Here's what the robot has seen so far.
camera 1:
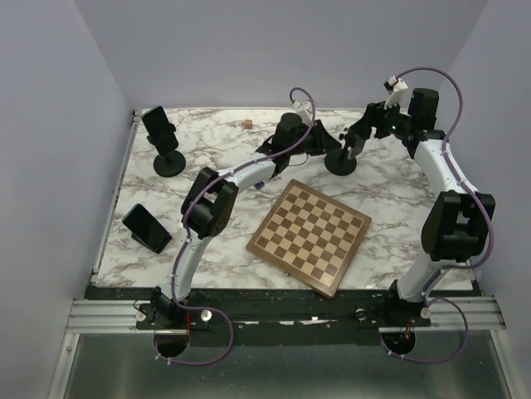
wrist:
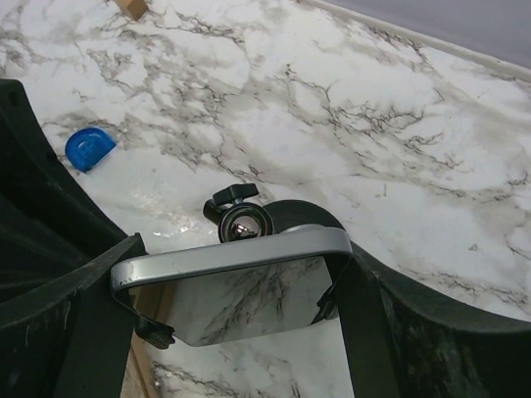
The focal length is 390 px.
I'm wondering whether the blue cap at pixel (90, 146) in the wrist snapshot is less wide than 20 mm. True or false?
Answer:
false
